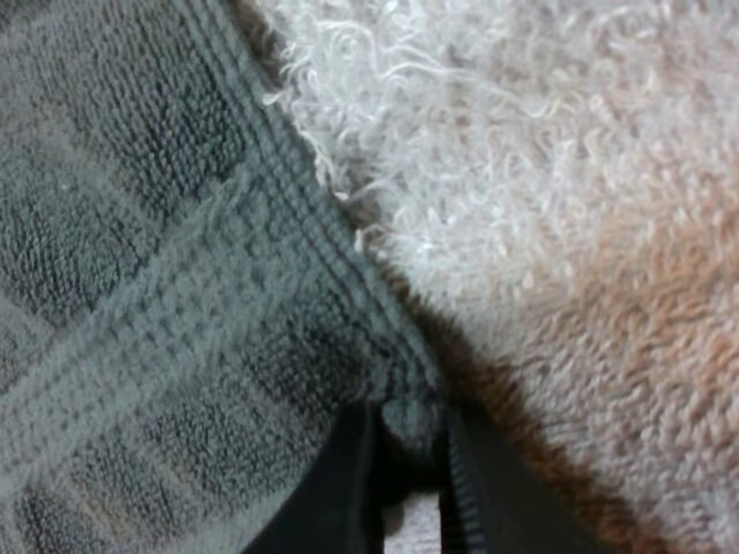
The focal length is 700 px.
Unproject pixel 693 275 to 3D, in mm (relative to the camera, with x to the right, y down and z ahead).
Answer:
(36, -1, 81)

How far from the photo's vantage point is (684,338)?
84 mm

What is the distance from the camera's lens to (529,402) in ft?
0.312

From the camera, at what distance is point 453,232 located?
0.306 feet

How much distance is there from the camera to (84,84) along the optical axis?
0.145 m

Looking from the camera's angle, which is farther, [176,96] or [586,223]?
[176,96]

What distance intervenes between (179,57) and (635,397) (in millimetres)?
99

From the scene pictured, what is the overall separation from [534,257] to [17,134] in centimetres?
12.7

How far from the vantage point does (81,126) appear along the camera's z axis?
0.486 ft

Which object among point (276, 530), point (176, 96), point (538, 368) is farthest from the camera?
point (176, 96)

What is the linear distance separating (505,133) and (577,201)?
12 mm

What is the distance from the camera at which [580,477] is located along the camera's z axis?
9.7 cm

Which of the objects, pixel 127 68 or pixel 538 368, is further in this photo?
pixel 127 68

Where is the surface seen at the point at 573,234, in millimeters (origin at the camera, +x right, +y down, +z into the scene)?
(23, -6, 84)

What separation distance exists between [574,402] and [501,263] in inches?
0.83

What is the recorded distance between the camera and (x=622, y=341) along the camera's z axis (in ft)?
0.284

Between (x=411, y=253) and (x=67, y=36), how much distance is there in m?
0.095

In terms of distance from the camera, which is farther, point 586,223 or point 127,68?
point 127,68

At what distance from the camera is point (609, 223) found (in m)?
0.082

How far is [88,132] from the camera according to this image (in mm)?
147

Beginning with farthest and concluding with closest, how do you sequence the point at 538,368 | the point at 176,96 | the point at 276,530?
the point at 176,96
the point at 538,368
the point at 276,530

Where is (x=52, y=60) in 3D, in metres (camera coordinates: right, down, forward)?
(-0.068, -0.047, 0.147)

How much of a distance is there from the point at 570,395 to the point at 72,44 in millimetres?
120
